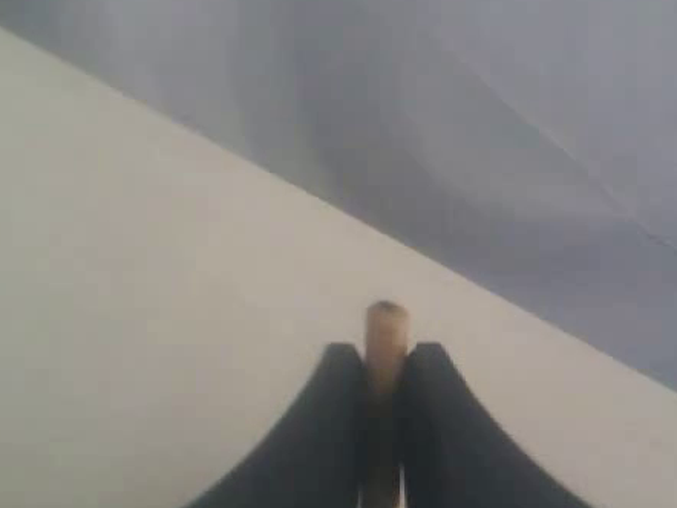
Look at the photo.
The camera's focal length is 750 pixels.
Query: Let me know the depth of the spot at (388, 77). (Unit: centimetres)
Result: 62.6 cm
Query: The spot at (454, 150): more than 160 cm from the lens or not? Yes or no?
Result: No
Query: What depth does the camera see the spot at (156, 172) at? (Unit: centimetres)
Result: 31.2 cm
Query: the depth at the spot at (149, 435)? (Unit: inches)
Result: 10.3 in
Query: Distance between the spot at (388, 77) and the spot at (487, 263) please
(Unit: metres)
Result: 0.254 m
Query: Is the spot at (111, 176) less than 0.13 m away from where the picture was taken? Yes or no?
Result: No
